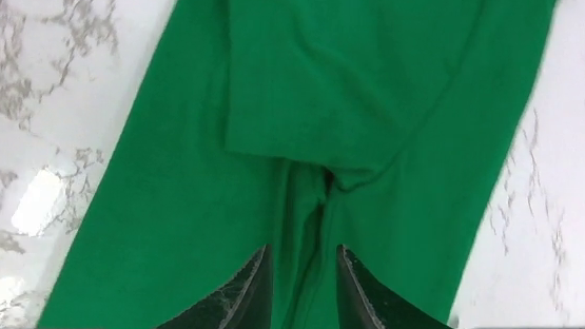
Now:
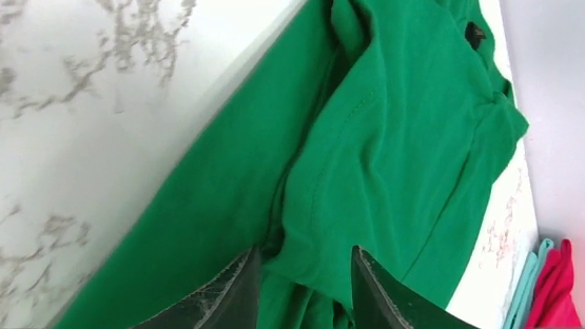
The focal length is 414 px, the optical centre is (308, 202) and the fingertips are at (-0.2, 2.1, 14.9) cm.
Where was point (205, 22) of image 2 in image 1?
out of view
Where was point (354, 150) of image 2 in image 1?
[285, 36]
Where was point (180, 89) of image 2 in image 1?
[126, 49]
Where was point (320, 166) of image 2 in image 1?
[256, 63]
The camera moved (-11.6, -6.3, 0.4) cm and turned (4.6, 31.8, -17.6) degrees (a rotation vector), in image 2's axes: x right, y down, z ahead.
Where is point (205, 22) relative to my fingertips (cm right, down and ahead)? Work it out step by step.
Match in image 1: out of view, so can't triangulate
Depth ≈ 13.5 cm
Right of the camera = (x − centre x) × depth ÷ focal length = (205 − 308) × 13.5 ÷ 414 = -3.4 cm
Down from the camera = (y − centre y) × depth ÷ focal length = (22 − 202) × 13.5 ÷ 414 = -5.9 cm
From the fingertips = (right, down, depth) − fingertips = (-3.4, -5.9, 13.5) − (-0.2, 2.1, 14.9) = (-3.2, -8.0, -1.4) cm
Is that point where the fingertips would close? no
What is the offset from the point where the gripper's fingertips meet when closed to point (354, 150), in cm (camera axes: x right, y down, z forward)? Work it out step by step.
Match in image 1: (285, 36)
Lens distortion: small
Without the rotation = (285, 36) rotated by (-4.6, -31.8, 17.6) degrees = (88, 12)
Parallax in x = 88 − 354 = -266 px
Pixels from centre = 88 − 308 = -220 px
Depth = (focal length × move right − pixels from centre × move ahead) ÷ parallax = (414 × (-11.6) − (-220) × 0.4) ÷ (-266) = (-4802.4 − (-88)) ÷ (-266) = -4714.4 ÷ (-266) = 17.7 cm
Right of the camera = (x − centre x) × depth ÷ focal length = (354 − 308) × 17.7 ÷ 414 = 2.0 cm
Down from the camera = (y − centre y) × depth ÷ focal length = (150 − 202) × 17.7 ÷ 414 = -2.2 cm
From the fingertips = (right, down, depth) − fingertips = (2.0, -2.2, 17.7) − (-0.2, 2.1, 14.9) = (2.2, -4.3, 2.8) cm
Is that point where the fingertips would close? no
